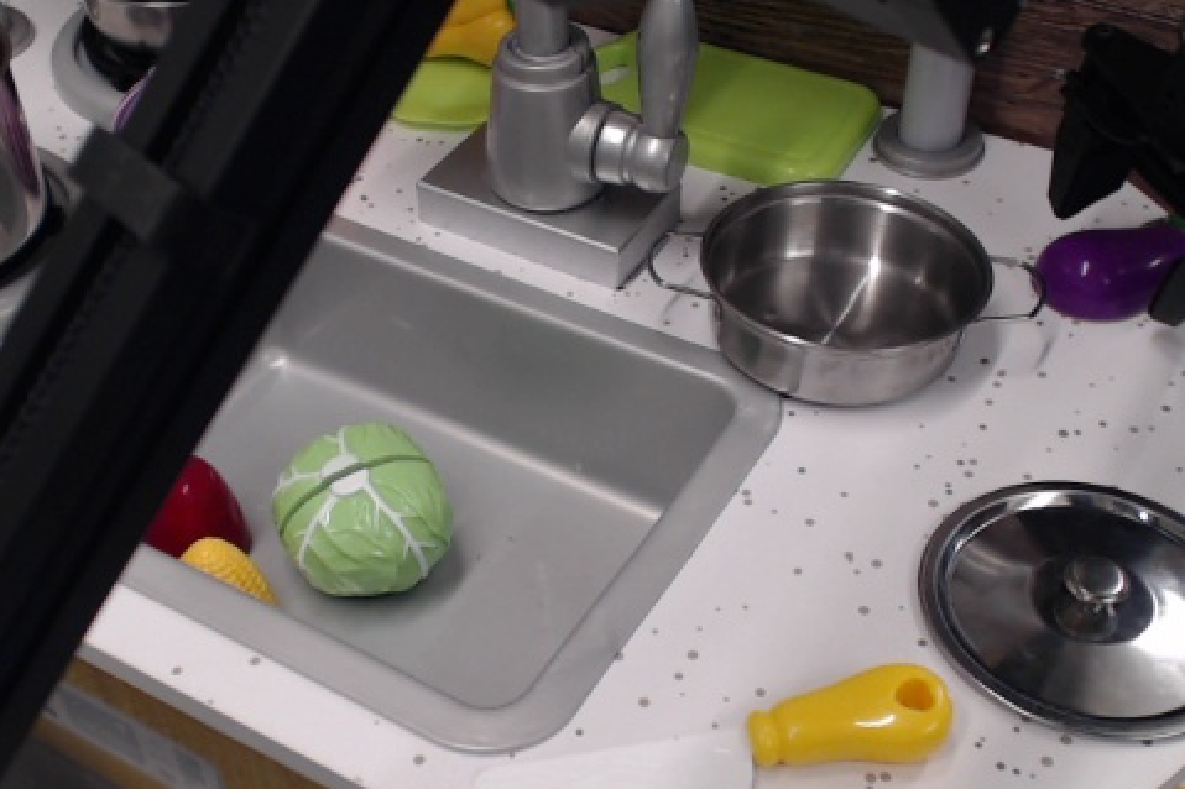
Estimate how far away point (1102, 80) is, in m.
0.50
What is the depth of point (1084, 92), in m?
0.50
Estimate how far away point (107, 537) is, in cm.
19.0
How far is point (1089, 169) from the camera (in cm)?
52.5
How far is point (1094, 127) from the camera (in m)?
0.50
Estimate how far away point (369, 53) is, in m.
0.18
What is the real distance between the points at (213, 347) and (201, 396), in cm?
0.7
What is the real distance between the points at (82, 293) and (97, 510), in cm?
2.7
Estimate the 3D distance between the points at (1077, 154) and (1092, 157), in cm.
0.6
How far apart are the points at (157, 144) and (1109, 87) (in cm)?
40.5
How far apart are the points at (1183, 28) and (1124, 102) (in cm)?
6.6
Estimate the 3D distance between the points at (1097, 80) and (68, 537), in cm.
41.9
